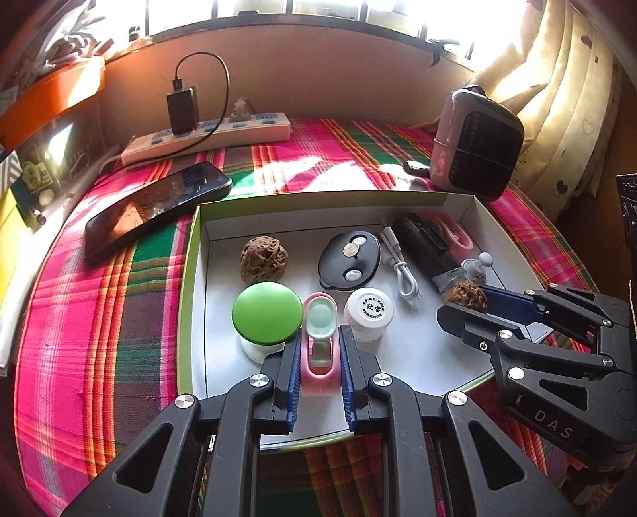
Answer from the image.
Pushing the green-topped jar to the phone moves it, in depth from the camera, farther
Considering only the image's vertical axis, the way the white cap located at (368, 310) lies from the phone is down.
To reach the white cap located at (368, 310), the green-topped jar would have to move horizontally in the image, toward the right.
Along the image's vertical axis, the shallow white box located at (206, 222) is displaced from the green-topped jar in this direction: up.
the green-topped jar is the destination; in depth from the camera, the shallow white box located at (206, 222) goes closer
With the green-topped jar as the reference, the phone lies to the left in the picture.
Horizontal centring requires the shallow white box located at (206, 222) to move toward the right.
